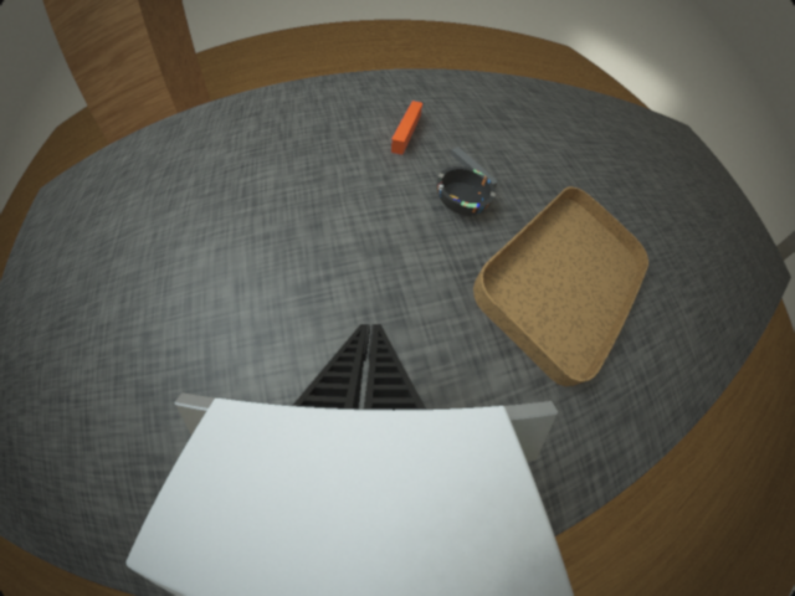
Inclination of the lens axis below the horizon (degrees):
64
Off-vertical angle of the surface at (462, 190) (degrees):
89
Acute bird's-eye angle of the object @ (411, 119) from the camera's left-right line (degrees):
75
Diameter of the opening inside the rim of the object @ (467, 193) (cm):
4.6
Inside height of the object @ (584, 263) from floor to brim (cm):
1.8
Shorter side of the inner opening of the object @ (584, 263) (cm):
11.6
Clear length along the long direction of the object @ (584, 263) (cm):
18.9
